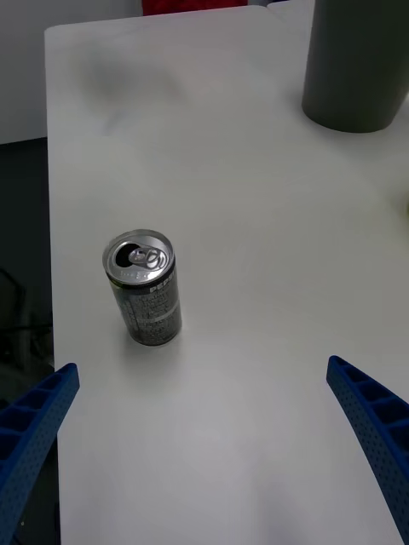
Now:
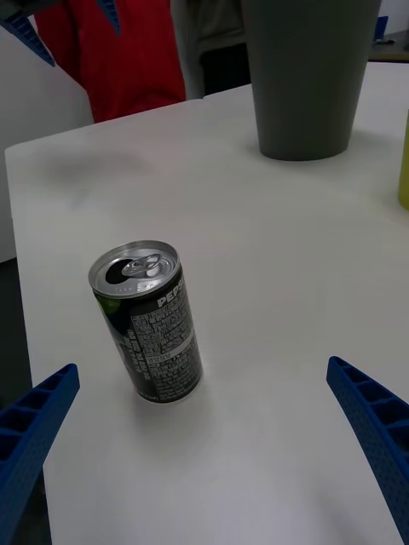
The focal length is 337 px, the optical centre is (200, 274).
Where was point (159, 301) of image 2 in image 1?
[151, 288]
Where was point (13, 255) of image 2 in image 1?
[43, 134]
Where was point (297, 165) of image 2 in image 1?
[332, 135]
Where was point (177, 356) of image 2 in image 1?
[160, 321]
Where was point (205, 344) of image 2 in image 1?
[189, 305]
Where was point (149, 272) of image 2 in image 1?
[148, 264]
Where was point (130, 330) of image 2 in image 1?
[127, 301]
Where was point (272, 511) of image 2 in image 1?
[199, 437]
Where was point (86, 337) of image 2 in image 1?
[97, 275]
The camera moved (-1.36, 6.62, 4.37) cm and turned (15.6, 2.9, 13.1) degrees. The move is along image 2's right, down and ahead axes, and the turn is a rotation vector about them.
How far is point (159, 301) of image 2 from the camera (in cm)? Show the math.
Match in image 1: (151, 288)
Lens distortion: small
Without the rotation = (151, 288) rotated by (-15.6, -2.9, -13.1) degrees = (146, 397)
Shift in y = 397 - 301 = 96 px
Pixels from centre = 397 - 274 = 123 px
Depth = (focal length · move down - pixels from centre · move ahead) / shift = (337 · 6.62 - 123 · 4.37) / 96 = (2230.94 - 537.51) / 96 = 1693.43 / 96 = 17.6 cm
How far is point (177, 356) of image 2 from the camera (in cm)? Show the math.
Match in image 1: (160, 321)
Lens distortion: small
Without the rotation = (160, 321) rotated by (-15.6, -2.9, -13.1) degrees = (162, 432)
Shift in y = 432 - 356 = 76 px
Pixels from centre = 432 - 274 = 158 px
Depth = (focal length · move down - pixels from centre · move ahead) / shift = (337 · 6.62 - 158 · 4.37) / 76 = (2230.94 - 690.46) / 76 = 1540.48 / 76 = 20.3 cm
